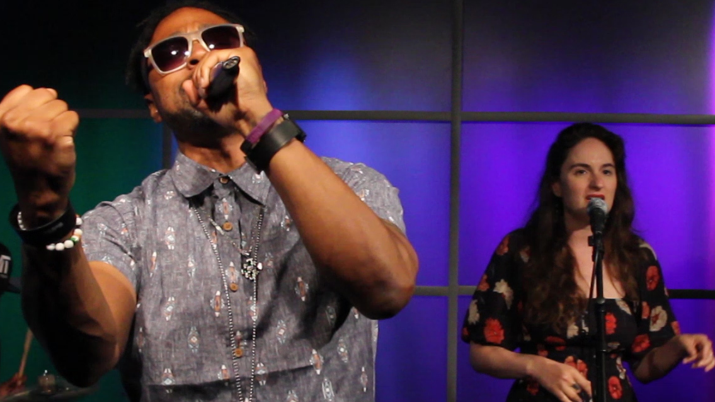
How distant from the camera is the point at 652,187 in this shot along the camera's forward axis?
474 cm

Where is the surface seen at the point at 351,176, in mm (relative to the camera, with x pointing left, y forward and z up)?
(10, 1533, 39)

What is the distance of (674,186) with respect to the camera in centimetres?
473

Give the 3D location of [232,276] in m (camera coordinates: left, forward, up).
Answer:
(0.19, 1.47, -0.11)

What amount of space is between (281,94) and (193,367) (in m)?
3.69

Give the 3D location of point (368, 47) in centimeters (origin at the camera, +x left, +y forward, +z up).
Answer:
(-6, 499, 80)

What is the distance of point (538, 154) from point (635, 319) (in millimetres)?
1743

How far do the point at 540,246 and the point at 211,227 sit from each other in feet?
6.70

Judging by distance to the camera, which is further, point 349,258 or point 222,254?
point 222,254

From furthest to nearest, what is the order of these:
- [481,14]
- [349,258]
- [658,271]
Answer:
[481,14] → [658,271] → [349,258]

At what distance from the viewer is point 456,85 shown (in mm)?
4897

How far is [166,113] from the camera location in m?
1.61

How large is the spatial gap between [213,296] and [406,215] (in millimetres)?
3402

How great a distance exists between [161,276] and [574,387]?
1.80 metres

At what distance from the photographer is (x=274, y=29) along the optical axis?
5006mm

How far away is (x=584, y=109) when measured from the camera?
4.87m

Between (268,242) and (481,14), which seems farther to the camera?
(481,14)

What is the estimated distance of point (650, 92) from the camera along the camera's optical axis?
189 inches

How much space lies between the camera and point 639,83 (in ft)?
15.8

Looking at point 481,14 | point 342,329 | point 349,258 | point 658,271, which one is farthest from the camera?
point 481,14

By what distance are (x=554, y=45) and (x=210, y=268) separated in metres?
3.72

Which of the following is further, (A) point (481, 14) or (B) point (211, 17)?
(A) point (481, 14)

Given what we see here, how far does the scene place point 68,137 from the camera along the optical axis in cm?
114
